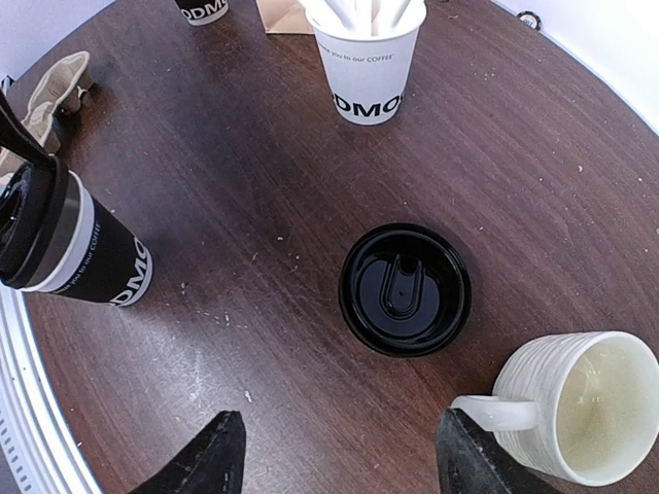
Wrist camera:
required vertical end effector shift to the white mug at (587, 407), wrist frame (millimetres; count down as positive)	106
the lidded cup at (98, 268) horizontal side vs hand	left
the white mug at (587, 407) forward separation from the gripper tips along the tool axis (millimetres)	70
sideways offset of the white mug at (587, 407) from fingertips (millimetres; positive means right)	191
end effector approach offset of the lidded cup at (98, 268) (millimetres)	110
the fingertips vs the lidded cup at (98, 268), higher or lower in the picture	lower
